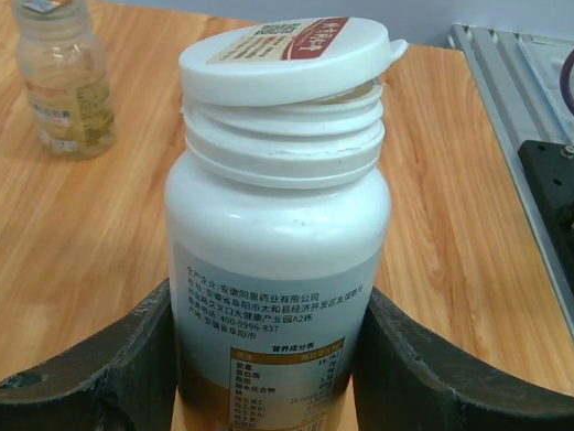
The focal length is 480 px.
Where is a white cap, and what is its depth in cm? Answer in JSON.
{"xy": [291, 62], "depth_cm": 7.4}
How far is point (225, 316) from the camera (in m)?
0.096
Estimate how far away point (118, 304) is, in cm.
25.4
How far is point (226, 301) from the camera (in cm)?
9.3
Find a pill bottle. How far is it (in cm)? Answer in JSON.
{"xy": [278, 195], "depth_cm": 8.4}
